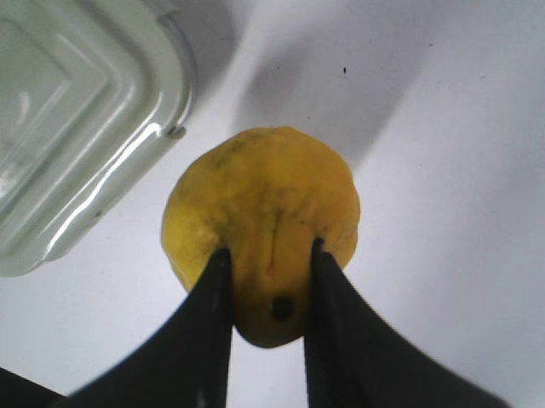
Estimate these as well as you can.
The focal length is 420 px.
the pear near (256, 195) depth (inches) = 4.7
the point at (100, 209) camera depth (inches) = 6.8
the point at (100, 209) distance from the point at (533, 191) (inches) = 7.9
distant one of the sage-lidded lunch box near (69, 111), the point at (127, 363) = sage-lidded lunch box near (69, 111)
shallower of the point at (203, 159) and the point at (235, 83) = point at (203, 159)
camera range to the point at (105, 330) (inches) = 10.5
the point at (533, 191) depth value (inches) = 8.1
